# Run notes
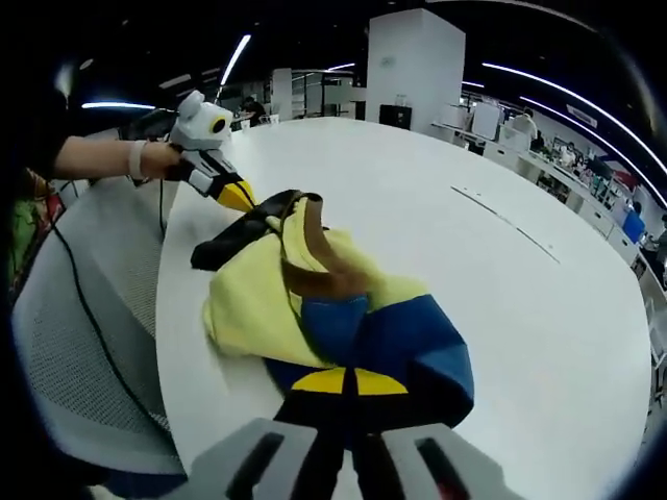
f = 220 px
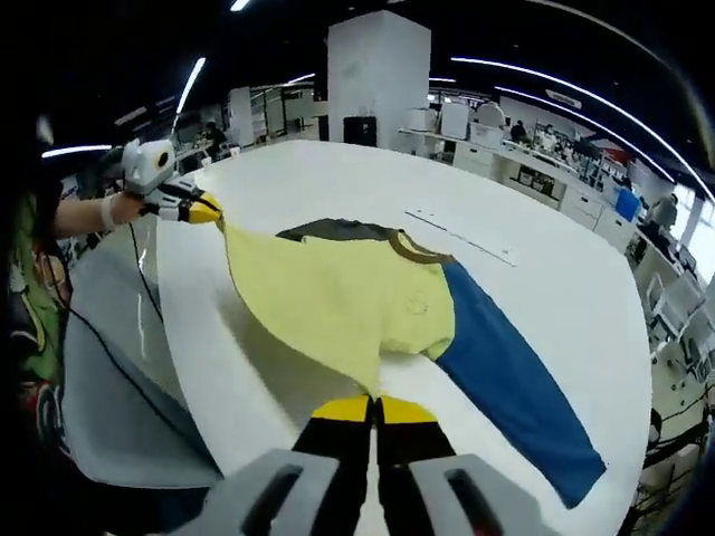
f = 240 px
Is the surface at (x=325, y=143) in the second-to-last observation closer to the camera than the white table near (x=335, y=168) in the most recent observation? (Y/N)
Y
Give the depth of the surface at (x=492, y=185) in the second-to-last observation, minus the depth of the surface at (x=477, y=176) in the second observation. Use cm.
-38.7 cm
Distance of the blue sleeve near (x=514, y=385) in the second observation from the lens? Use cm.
23.4 cm
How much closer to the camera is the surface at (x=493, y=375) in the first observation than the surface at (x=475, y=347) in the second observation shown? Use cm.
13.8 cm
